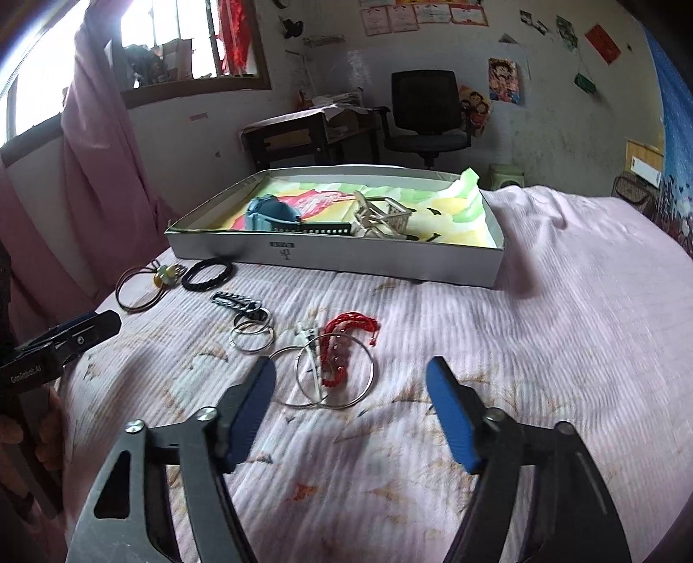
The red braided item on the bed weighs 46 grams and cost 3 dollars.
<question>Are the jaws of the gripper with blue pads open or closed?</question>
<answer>Open</answer>
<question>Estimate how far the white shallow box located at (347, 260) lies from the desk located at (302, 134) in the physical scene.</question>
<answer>96.5 cm</answer>
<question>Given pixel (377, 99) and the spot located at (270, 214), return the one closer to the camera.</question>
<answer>the spot located at (270, 214)</answer>
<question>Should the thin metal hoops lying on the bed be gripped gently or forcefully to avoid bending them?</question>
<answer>Gently</answer>
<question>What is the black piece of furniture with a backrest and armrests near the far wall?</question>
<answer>It is an office chair.</answer>
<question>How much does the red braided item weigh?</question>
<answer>46 grams</answer>
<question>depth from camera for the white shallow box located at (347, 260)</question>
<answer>21.3 cm</answer>
